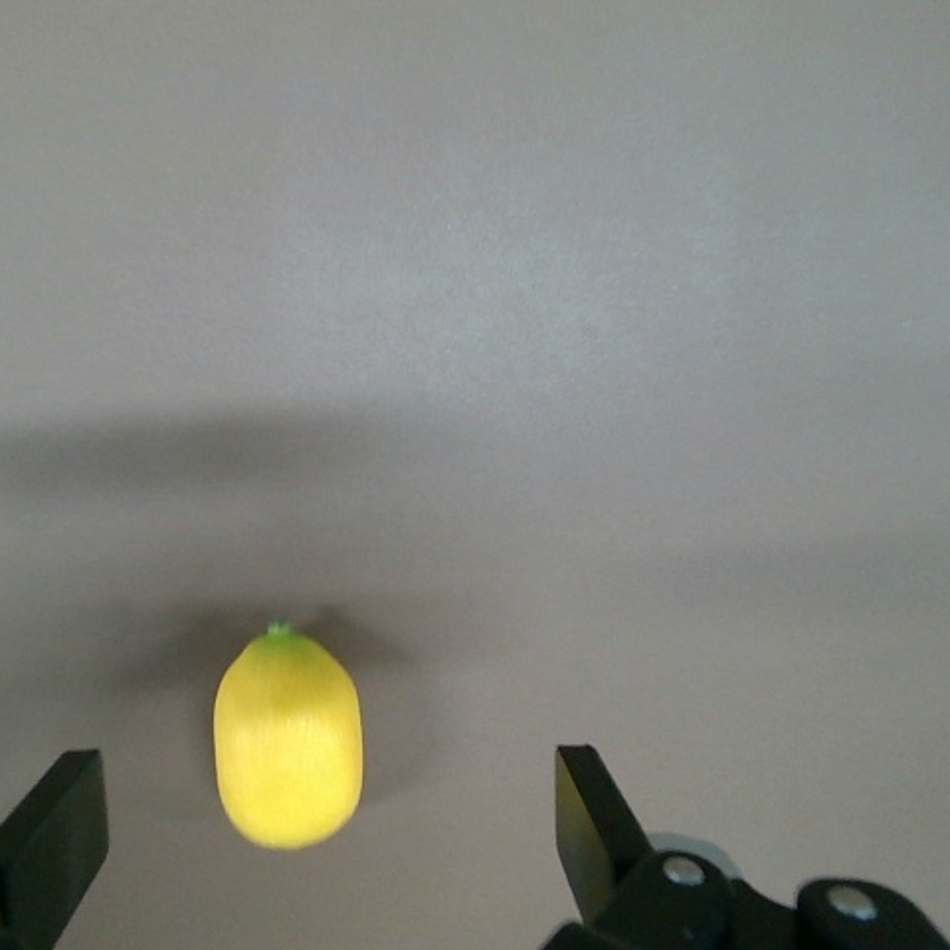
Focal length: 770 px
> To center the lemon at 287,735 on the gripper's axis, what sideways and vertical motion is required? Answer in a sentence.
The in-plane displacement from the gripper axis to the lemon at 287,735 amounts to 2 centimetres left and 5 centimetres down.
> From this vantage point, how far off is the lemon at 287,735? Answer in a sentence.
The lemon at 287,735 appears at a camera distance of 28 centimetres.
